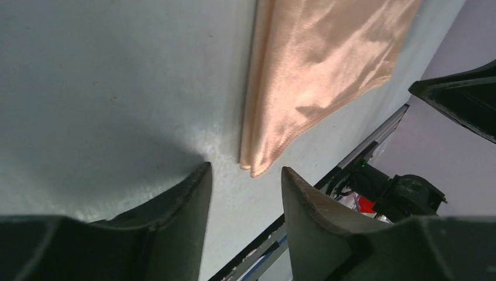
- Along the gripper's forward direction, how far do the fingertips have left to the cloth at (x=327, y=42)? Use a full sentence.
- In the pointing direction, the distance still to close between the jaws and the cloth at (x=327, y=42) is 8.1 centimetres.
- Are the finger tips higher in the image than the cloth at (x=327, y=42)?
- No.
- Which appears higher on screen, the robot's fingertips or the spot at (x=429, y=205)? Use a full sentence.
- The robot's fingertips are higher in the picture.
